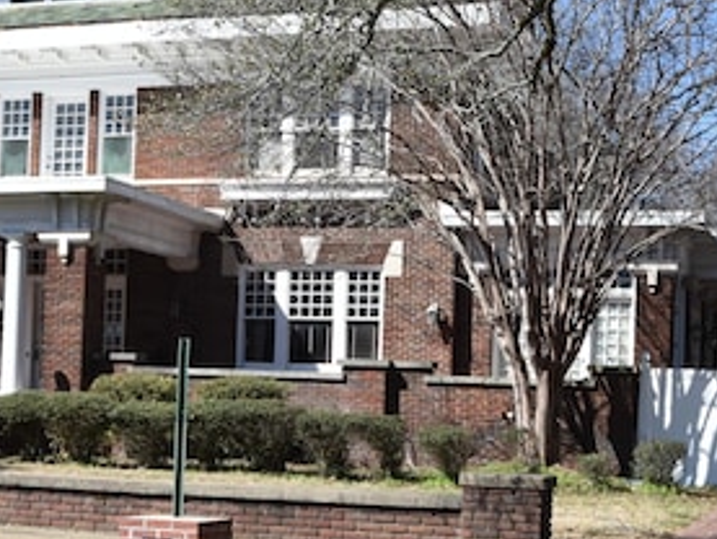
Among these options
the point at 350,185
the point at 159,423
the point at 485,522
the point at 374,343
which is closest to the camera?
the point at 485,522

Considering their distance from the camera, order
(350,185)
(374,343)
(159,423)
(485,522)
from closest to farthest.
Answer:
(485,522)
(159,423)
(350,185)
(374,343)

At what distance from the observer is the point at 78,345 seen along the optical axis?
23768 mm

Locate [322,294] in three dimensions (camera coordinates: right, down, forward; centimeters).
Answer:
(-65, 44, 2698)

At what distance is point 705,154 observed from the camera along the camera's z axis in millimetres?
20702

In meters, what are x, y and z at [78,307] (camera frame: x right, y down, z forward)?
(-4.45, 0.59, 23.84)

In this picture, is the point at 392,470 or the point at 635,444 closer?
the point at 392,470

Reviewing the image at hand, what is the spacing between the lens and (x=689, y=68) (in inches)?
760

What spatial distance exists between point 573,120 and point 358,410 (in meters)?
5.31

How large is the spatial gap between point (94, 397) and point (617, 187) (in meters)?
7.25

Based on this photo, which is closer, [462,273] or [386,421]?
[386,421]

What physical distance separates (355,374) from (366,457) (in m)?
2.65

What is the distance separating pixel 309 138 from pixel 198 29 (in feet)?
8.06

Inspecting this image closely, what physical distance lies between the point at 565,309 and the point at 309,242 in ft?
24.2

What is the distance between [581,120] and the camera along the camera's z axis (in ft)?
65.3

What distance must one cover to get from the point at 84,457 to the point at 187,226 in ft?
27.9

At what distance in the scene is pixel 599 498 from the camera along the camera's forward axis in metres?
19.0

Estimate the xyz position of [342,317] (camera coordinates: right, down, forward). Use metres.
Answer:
(-0.28, 0.85, 26.68)

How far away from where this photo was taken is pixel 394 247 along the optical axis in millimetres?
26314

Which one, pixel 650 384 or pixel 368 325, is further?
pixel 368 325

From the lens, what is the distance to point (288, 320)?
2701 centimetres

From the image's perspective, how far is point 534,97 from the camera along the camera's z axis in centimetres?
1874

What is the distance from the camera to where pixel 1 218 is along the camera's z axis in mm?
24424
